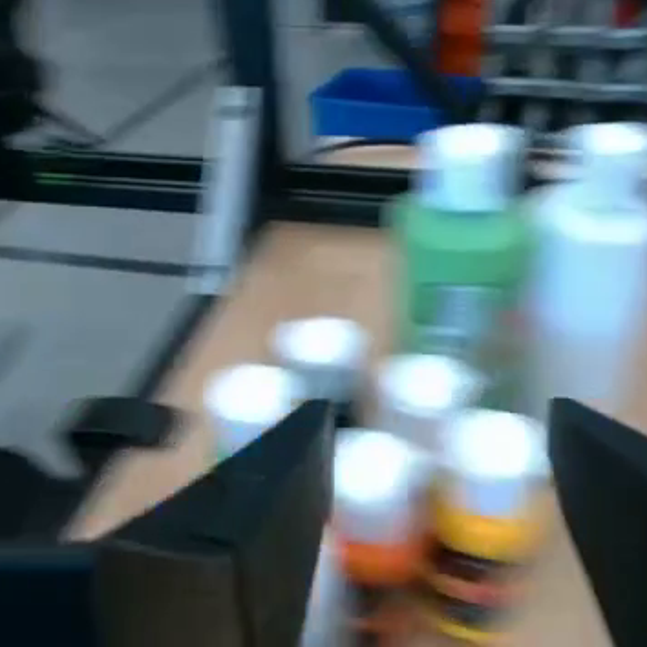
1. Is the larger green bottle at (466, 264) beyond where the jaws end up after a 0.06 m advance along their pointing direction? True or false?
true
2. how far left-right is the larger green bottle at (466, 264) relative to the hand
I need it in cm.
right 1.9 cm
